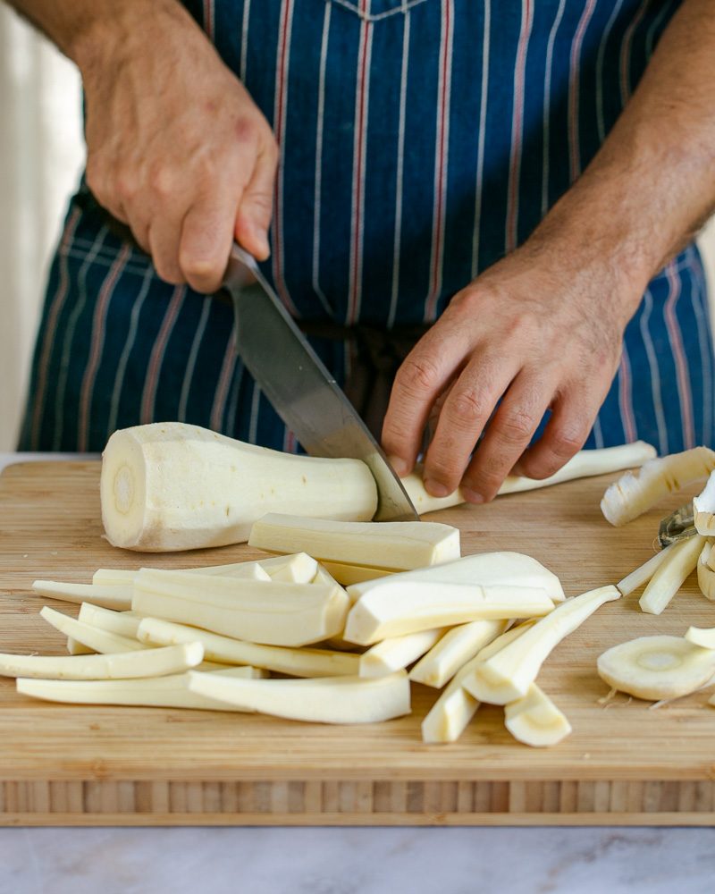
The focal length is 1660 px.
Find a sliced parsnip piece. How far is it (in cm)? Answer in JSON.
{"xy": [524, 484], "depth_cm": 87.6}
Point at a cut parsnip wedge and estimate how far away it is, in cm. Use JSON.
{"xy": [215, 489], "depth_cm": 80.0}
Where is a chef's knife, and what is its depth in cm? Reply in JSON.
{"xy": [304, 383], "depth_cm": 86.8}
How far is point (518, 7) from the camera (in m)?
0.916
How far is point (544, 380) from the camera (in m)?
0.816
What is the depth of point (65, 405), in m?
1.043
